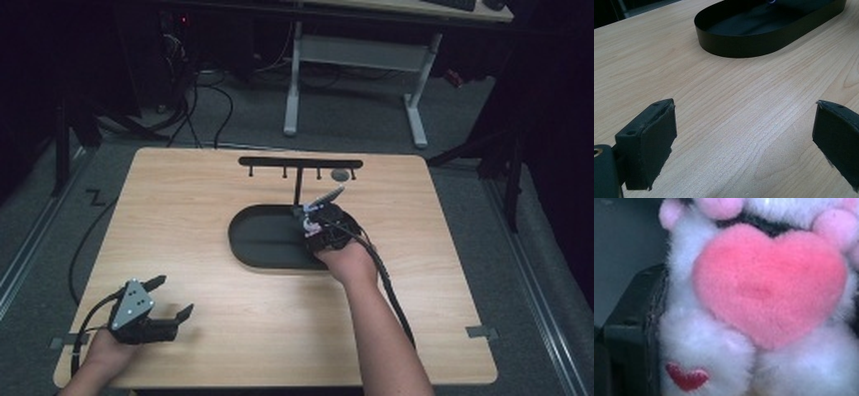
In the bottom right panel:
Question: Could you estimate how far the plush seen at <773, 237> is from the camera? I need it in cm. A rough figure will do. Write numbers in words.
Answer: Seven centimetres.

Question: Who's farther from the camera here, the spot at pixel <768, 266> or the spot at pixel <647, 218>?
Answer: The spot at pixel <647, 218>.

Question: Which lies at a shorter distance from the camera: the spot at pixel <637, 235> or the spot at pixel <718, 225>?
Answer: The spot at pixel <718, 225>.

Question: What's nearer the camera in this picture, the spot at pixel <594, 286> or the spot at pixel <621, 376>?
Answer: The spot at pixel <621, 376>.

